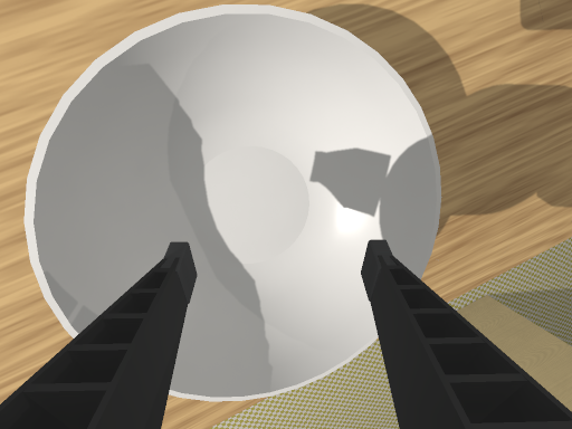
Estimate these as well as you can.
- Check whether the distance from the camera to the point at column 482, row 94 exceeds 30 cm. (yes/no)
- no
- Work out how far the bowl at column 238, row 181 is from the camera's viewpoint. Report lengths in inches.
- roughly 7.3 in
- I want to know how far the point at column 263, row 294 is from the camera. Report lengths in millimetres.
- roughly 203 mm
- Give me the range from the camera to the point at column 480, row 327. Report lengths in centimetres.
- roughly 125.4 cm
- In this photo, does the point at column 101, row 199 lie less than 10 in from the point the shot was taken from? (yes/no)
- yes
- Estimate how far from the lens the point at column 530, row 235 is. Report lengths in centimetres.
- roughly 27.4 cm
